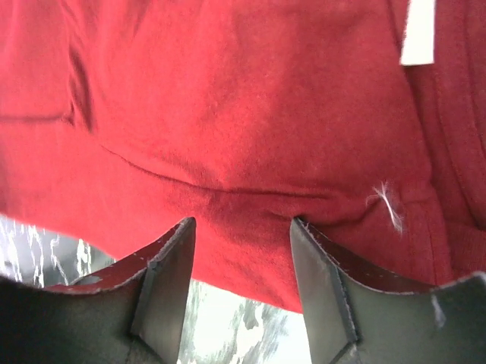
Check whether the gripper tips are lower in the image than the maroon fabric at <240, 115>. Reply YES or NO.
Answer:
YES
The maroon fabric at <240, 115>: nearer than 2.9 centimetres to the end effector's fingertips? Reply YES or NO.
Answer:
NO
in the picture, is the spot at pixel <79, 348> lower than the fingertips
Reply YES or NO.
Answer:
YES
